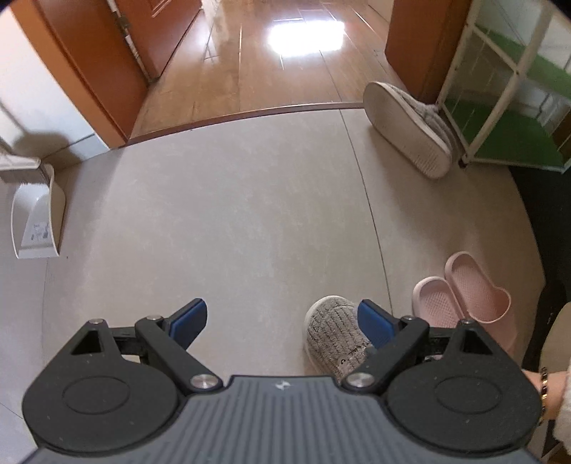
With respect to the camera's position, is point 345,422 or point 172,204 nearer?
point 345,422

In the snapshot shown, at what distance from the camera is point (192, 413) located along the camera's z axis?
0.045 m

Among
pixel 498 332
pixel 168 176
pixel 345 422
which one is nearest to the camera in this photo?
pixel 345 422

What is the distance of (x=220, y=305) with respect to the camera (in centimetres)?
42.9

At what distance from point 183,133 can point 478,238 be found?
0.698 metres

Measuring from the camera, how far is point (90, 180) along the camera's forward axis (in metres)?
0.536

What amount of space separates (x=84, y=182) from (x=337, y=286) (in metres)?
0.674

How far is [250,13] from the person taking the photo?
120.6cm

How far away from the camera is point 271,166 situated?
51.6 centimetres

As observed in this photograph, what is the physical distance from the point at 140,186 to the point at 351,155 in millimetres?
462

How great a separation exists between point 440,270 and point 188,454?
0.504 meters

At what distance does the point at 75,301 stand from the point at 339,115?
735 millimetres

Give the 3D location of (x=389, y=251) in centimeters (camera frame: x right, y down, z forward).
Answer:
(17.8, 2.1, 45.4)

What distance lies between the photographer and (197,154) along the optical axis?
1.756ft

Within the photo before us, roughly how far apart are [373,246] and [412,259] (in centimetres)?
7.7

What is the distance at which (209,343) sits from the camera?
406mm

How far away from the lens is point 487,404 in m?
0.039

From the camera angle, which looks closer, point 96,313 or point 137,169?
point 96,313

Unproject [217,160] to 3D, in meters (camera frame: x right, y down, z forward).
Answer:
(-0.151, -0.164, 0.526)

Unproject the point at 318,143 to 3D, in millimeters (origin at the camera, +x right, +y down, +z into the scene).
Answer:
(60, -201, 533)

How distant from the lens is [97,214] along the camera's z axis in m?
0.498

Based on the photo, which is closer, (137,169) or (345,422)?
(345,422)

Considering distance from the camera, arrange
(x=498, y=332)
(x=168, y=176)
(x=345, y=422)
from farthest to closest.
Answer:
(x=168, y=176) → (x=498, y=332) → (x=345, y=422)
